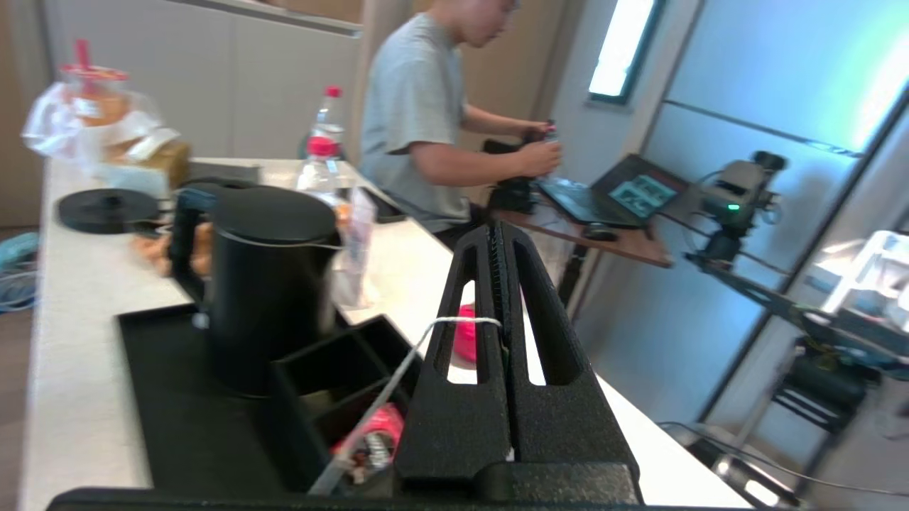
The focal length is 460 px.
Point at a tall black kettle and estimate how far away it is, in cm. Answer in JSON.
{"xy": [265, 283], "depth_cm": 42.1}
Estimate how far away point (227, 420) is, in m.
0.443
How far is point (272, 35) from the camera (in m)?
1.896
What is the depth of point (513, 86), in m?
2.634
